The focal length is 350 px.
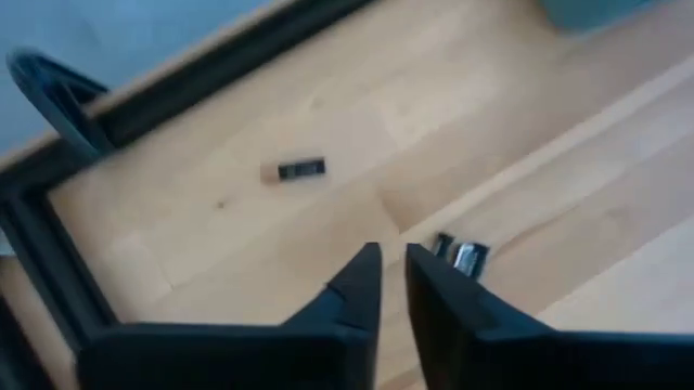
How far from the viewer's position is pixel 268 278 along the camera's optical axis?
233mm

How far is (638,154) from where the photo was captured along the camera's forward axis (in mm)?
242

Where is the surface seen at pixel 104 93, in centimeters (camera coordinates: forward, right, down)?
(23.6, -16.7, -7.1)

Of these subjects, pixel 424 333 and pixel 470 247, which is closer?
pixel 424 333

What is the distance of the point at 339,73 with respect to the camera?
0.239 m

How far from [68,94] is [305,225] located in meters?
0.166

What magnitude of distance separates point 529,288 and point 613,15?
0.177 m

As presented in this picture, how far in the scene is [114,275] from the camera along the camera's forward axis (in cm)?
23.0

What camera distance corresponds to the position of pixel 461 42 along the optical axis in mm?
242

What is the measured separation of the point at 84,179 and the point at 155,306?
0.319ft

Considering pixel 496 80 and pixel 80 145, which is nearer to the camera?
pixel 80 145

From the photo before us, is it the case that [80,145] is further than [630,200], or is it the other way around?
[630,200]

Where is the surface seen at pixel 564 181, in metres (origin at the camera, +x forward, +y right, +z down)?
(0.240, 0.147, -0.012)

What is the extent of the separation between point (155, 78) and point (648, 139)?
1.098 ft

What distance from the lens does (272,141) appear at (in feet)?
0.774

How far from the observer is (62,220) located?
23.1 cm

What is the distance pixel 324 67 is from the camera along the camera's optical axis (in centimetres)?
23.9

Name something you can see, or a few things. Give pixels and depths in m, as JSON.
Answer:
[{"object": "lone battery", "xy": [300, 169], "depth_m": 0.235}]
